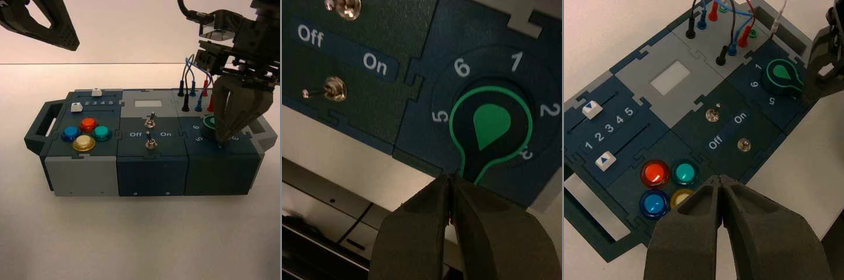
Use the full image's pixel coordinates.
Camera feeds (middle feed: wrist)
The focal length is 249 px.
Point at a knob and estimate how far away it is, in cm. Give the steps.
Pixel: (491, 126)
Endpoints: (453, 140), (531, 120)
Size in the image = √((531 − 453)² + (140 − 120)²) = 81 px
Actual size ≈ 4.0 cm
Distance = focal length × actual size / size in the image = 249 × 4.0 / 81 = 12.3 cm
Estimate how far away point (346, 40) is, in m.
0.15
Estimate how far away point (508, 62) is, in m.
0.13
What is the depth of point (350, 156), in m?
0.30
